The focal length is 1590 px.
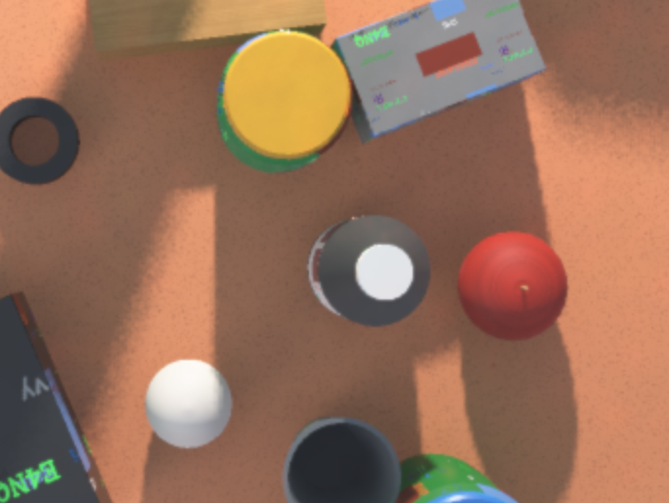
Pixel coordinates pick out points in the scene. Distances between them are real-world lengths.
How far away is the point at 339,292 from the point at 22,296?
222 mm

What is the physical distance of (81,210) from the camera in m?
1.017

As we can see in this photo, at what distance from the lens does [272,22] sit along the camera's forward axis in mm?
977

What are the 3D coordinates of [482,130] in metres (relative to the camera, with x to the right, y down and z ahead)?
(0.096, -0.079, 1.038)

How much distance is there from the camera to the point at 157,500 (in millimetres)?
1022

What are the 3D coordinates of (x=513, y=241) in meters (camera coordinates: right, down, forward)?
(0.110, -0.006, 0.988)

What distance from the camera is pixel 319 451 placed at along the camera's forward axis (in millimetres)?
1026

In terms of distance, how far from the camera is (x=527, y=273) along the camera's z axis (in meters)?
0.978

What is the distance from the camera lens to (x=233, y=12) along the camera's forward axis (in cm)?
97.5

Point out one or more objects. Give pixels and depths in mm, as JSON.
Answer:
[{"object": "ball", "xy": [188, 404], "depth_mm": 969}, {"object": "bottle", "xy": [368, 271], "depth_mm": 866}]

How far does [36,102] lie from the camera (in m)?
0.995

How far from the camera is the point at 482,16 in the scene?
3.160 feet
